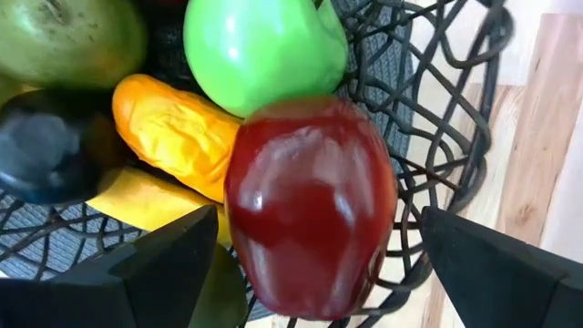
> I need to line up with the black fruit. How far sideways?
[A] right by 12 cm [B] left by 12 cm
[B] left by 12 cm
> displacement to the dark red apple at (310, 200), fingertip origin, gripper axes
Use cm. A rough figure will do.
Left by 0 cm, up by 1 cm, back by 1 cm
> how far ahead of the gripper tips is the green apple at (260, 50) along its axis
[A] 3 cm [B] 6 cm [C] 14 cm [D] 30 cm
[A] 3 cm
> How far ahead, along the approach direction, is the black fruit from the gripper fingers?
[A] 3 cm [B] 6 cm [C] 10 cm
[A] 3 cm
> State whether the green apple at (260, 50) appears left or right of the gripper.
[A] right [B] left
[B] left
